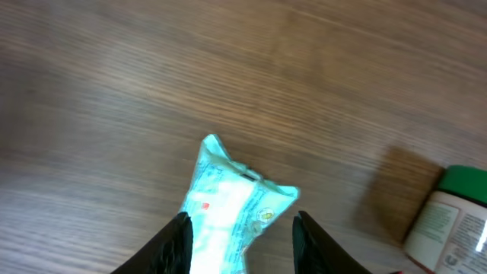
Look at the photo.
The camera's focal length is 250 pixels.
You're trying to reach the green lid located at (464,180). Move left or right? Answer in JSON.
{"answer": "right"}
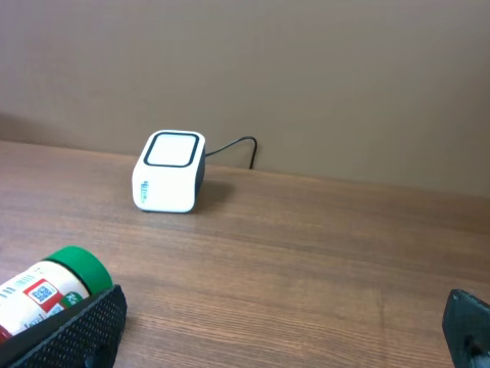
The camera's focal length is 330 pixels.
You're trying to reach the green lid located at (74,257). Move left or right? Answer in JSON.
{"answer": "left"}
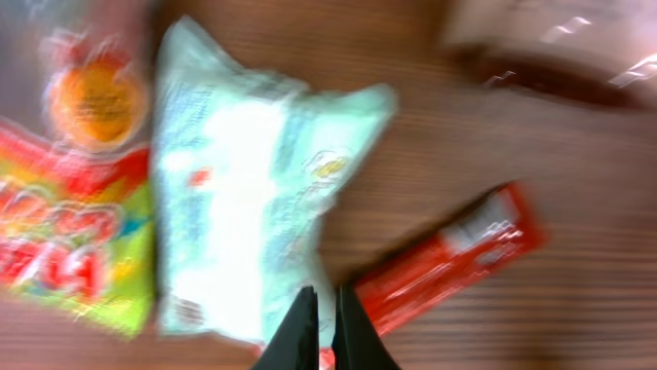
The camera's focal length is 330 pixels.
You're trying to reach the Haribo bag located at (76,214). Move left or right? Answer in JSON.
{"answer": "left"}
